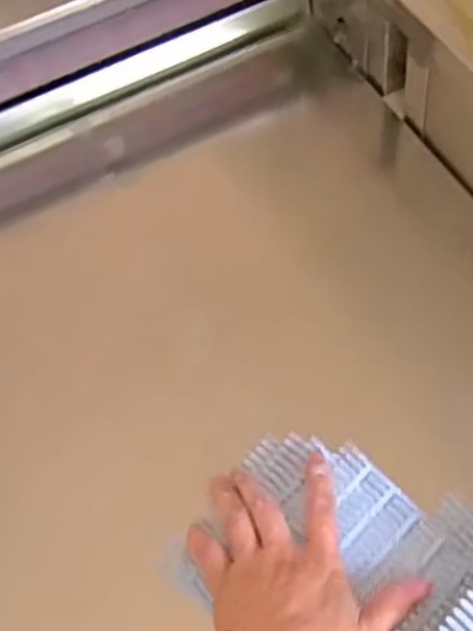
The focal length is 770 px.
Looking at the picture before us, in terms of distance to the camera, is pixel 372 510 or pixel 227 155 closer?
pixel 372 510

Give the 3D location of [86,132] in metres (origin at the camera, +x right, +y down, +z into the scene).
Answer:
(-0.146, -0.178, 0.743)

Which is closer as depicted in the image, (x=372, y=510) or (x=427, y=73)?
(x=372, y=510)

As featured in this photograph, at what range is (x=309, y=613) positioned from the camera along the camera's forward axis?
17.35 inches

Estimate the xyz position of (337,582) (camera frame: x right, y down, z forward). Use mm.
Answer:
(59, 153, 460)

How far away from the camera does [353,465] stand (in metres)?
0.529

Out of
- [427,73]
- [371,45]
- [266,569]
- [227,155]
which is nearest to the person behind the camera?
[266,569]

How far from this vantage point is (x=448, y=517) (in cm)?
51.3

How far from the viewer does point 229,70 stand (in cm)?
80.0

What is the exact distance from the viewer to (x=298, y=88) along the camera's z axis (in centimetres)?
86.0

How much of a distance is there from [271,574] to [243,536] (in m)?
0.034

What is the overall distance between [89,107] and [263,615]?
496 mm

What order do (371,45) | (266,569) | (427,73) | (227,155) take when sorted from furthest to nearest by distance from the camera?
(227,155) → (371,45) → (427,73) → (266,569)

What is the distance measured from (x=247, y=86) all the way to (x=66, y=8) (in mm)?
227

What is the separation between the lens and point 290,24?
78.9cm

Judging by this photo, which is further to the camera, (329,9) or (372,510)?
(329,9)

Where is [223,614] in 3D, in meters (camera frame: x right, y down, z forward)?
(-0.007, 0.171, 0.466)

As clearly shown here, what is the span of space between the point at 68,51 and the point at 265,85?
236mm

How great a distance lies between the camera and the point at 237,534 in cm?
49.6

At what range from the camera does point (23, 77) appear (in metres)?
0.706

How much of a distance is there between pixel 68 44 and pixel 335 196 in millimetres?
389

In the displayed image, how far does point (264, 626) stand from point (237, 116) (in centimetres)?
58.7

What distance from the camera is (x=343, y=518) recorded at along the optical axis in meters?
0.513
